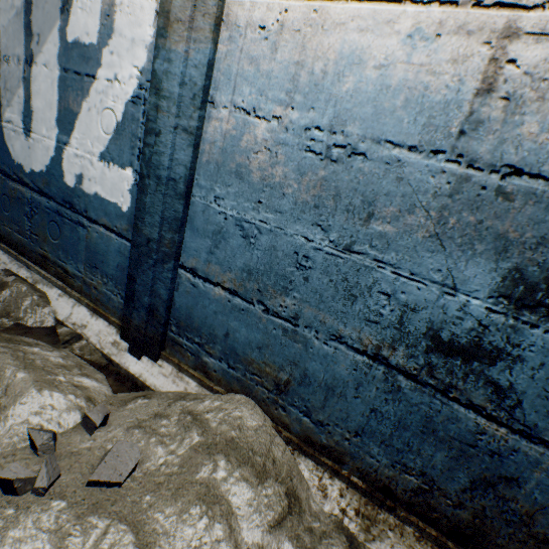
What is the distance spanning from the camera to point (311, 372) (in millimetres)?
1188

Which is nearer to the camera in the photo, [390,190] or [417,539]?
[390,190]

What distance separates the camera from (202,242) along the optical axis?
4.20ft

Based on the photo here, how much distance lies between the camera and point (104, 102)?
1355 mm

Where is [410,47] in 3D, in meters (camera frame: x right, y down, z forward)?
(0.35, -0.59, 0.83)

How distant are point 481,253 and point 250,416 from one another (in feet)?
3.20

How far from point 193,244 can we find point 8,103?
1460 mm

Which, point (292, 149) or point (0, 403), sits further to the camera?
point (0, 403)

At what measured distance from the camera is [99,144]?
56.1 inches

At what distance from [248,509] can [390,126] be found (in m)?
1.24

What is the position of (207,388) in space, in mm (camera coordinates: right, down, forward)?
(-299, 494, 1421)

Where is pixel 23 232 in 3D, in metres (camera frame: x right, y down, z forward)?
(-1.53, -0.26, 1.88)

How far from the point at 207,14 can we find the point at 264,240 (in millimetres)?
771

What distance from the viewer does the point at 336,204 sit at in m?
1.01

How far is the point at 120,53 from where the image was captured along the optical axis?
126cm

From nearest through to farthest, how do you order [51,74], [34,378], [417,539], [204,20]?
[204,20], [417,539], [34,378], [51,74]

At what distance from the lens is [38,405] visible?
1.17m

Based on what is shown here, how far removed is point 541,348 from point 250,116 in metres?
1.07

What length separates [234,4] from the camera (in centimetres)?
101

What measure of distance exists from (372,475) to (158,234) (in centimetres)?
120

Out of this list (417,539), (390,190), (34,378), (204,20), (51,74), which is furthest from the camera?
(51,74)

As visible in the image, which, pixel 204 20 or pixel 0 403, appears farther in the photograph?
pixel 0 403

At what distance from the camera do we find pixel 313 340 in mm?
1155
